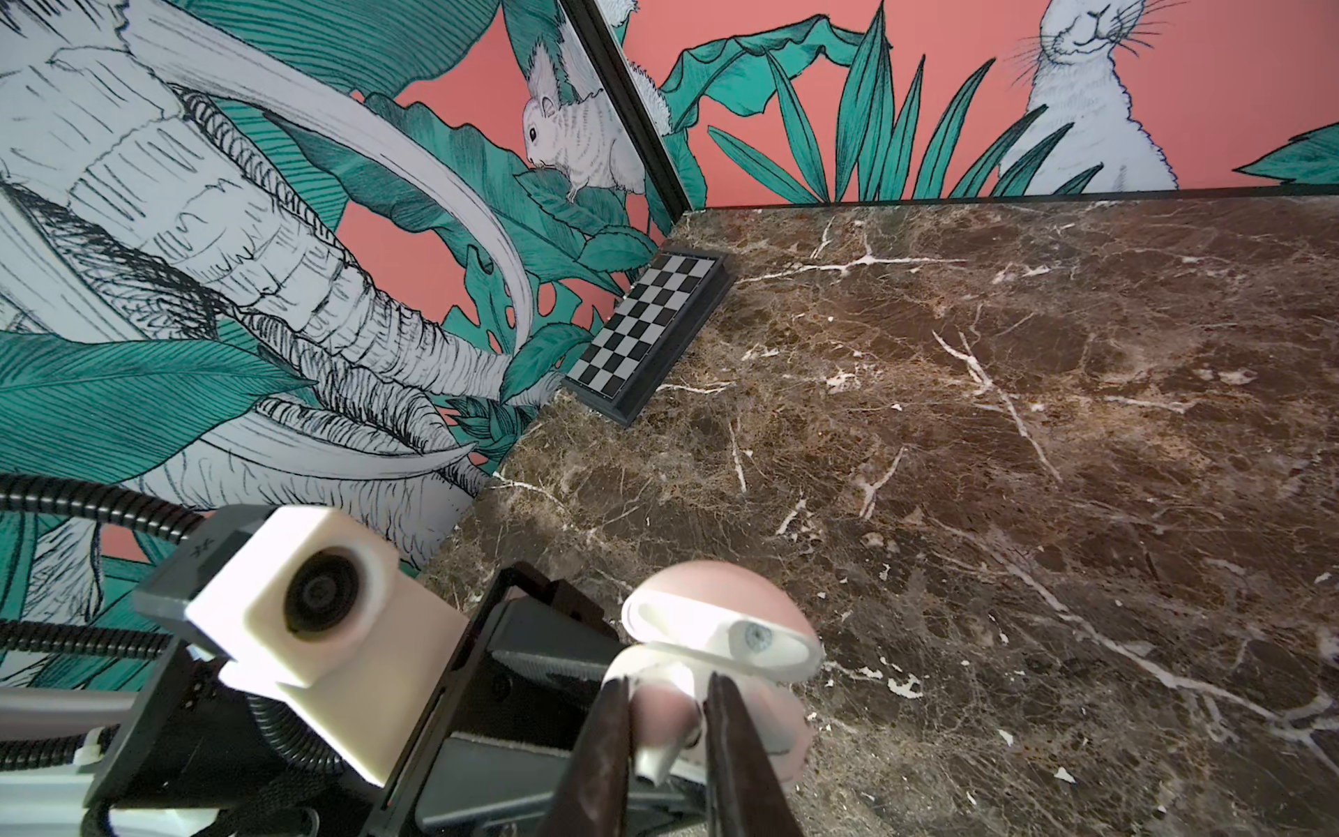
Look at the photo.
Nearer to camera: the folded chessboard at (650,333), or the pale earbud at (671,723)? the pale earbud
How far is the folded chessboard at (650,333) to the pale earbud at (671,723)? 538 mm
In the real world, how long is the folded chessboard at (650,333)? 252 mm
